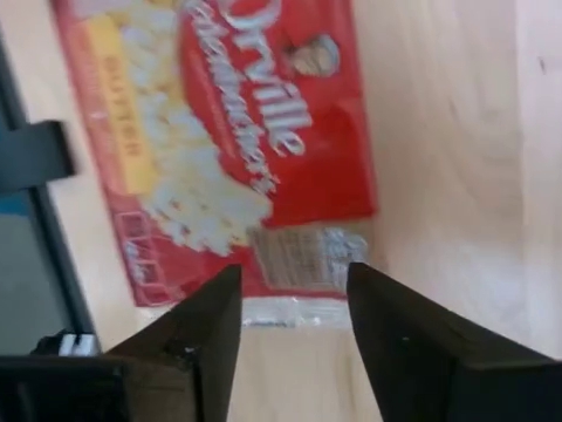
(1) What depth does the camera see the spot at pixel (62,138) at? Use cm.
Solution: Maybe 16.5 cm.
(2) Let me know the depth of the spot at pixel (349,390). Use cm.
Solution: Roughly 16.1 cm.
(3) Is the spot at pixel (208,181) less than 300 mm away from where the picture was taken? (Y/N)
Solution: Y
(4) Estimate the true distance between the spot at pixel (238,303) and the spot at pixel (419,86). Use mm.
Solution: About 89 mm.
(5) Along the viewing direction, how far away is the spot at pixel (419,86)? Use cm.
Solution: It's roughly 12.4 cm from the lens.
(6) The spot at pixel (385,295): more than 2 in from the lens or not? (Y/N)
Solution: Y
